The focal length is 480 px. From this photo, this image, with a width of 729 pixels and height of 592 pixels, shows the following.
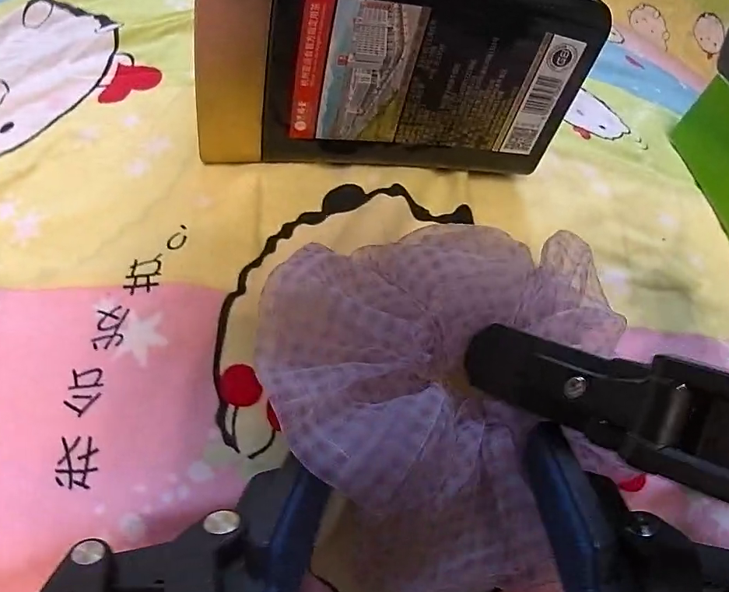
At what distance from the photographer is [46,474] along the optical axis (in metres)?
0.098

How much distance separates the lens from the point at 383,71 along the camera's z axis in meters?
0.150

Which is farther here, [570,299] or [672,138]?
[672,138]

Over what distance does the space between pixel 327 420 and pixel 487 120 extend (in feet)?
0.426

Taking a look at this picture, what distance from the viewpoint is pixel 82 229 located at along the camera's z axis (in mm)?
148

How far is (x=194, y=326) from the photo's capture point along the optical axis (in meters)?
0.137

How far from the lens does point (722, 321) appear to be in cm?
19.7

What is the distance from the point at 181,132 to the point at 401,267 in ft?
0.406

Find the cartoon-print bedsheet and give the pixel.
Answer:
(11, 259)

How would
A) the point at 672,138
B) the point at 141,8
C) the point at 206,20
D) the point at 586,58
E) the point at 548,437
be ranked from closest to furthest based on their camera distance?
the point at 548,437
the point at 206,20
the point at 586,58
the point at 141,8
the point at 672,138

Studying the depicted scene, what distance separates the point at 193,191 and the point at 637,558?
0.173 meters

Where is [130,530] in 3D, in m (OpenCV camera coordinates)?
(-0.058, 0.055, 0.096)

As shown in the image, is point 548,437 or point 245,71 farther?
point 245,71

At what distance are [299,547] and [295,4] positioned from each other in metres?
0.142

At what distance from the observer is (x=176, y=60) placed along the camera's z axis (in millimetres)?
215

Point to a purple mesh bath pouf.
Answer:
(408, 352)

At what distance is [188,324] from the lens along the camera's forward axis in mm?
136

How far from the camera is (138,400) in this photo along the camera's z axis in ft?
0.387

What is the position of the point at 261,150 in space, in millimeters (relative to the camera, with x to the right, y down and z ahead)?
(-40, -55, 174)
